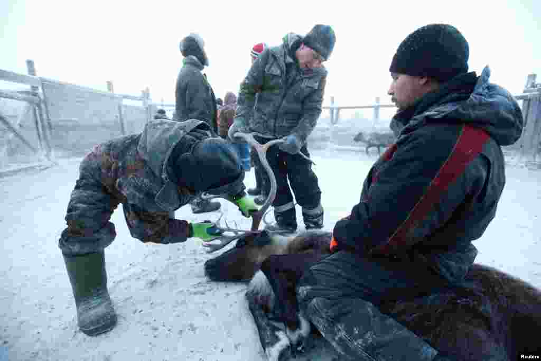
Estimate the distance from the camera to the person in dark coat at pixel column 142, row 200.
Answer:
1.37 meters
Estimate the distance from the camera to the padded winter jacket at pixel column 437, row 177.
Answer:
0.99 meters
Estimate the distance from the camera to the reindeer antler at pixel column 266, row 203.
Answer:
1.84 meters
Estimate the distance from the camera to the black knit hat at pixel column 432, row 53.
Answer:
1.09 meters
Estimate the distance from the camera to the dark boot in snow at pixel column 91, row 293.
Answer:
1.47 meters
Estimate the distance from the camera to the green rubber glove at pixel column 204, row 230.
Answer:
1.63 meters
